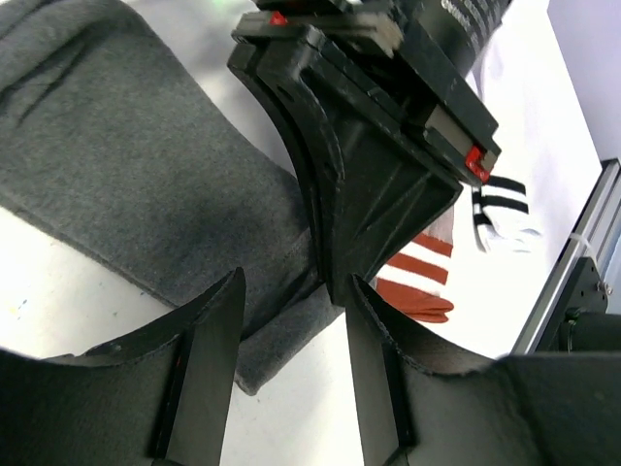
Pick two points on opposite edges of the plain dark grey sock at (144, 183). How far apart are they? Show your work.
True span ≈ 9.0 cm
Edge pixels: (78, 248), (219, 112)
Span in the image = √((219 - 78)² + (248 - 112)²) = 196 px
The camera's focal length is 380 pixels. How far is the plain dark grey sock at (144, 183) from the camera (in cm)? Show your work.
Depth = focal length × true span / span in the image = 380 × 9.0 / 196 = 17.4 cm
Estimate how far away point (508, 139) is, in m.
0.329
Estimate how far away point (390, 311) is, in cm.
10.4
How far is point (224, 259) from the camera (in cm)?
18.2
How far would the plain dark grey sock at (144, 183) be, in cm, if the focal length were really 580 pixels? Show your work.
Depth = focal length × true span / span in the image = 580 × 9.0 / 196 = 26.6 cm
